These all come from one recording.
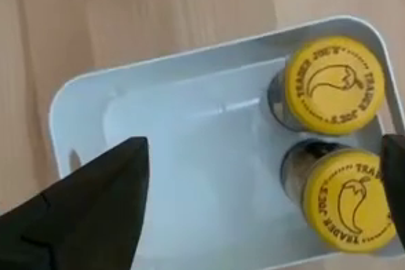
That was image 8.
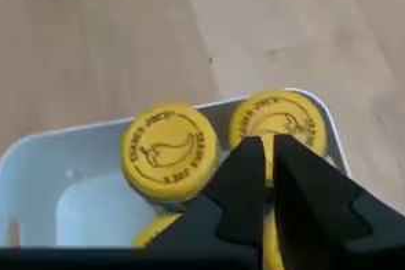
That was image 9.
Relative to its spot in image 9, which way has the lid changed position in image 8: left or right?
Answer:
right
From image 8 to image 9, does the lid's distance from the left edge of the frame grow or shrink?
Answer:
shrink
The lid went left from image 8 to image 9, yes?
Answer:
yes
